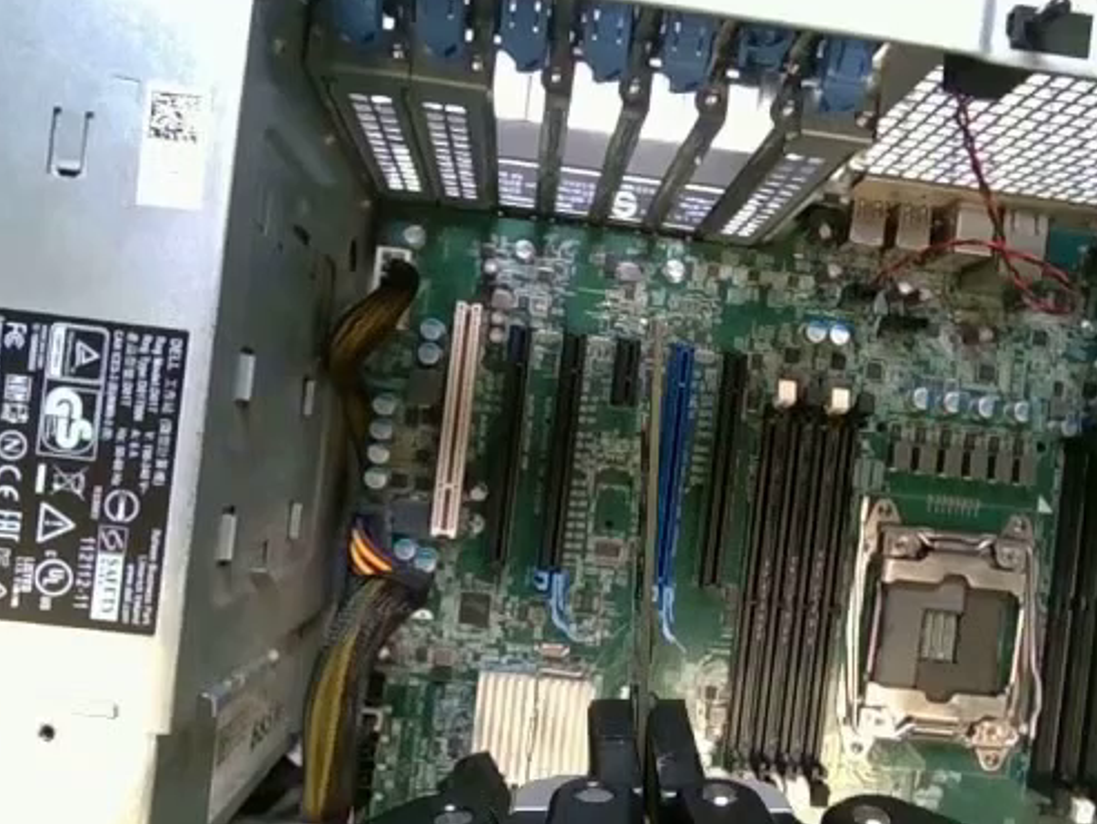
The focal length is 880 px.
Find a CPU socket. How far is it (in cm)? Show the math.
Location: (942, 662)
Endpoints: (932, 738), (956, 532)
Apparent size = √((956 − 932)² + (738 − 532)²) = 207 px
Real size ≈ 8.1 cm
Distance = focal length × real size / apparent size = 880 × 8.1 / 207 = 34.4 cm
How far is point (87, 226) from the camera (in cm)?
18.0
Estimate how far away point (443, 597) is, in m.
0.333
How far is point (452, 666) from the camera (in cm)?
33.3
